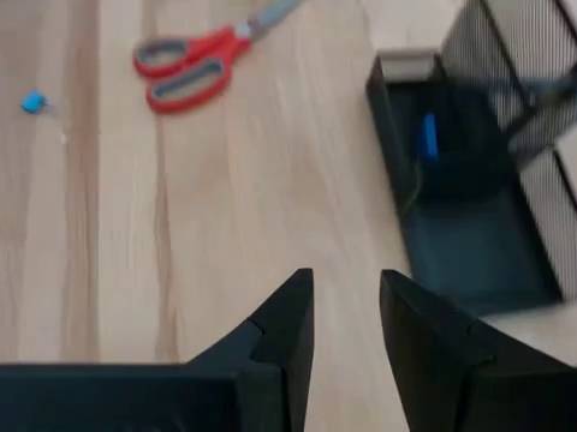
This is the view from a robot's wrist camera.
the organizer at [504, 252] lateral side vs the fingertips	right
the organizer at [504, 252] offset from the gripper tips along pointing direction	6 inches
